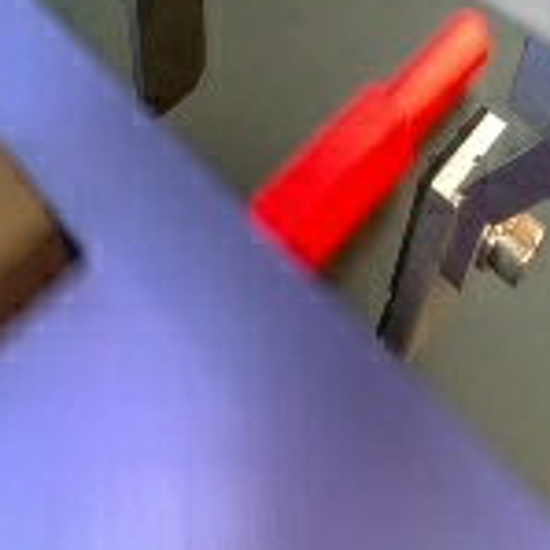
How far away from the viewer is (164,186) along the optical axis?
3.95 inches

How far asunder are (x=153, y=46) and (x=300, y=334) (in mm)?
89

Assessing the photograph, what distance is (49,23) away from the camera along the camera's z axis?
0.122 m

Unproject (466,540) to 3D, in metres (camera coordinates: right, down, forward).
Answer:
(0.024, 0.025, 0.073)

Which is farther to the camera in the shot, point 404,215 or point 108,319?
point 404,215

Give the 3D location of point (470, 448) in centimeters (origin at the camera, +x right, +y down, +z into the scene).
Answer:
(2.6, 1.8, 7.9)

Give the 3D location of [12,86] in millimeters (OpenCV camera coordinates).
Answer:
(-52, -28, 112)

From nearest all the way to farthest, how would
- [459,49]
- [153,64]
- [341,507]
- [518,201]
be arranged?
[341,507], [518,201], [153,64], [459,49]

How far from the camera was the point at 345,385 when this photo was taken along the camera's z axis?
0.273 feet

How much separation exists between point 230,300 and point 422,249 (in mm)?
42

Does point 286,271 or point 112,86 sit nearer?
point 286,271

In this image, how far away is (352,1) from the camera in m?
0.221

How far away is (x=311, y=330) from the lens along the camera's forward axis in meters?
0.087

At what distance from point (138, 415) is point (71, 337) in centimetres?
1.5

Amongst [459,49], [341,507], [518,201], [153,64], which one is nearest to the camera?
[341,507]

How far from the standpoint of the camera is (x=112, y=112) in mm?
109

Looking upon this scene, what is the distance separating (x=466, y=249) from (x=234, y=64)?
0.117m

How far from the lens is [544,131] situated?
0.094m

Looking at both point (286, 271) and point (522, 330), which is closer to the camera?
point (286, 271)

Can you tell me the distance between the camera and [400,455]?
7.8 centimetres

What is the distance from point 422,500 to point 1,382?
2.38 inches

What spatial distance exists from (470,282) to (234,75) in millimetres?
94

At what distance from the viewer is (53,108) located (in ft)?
0.359
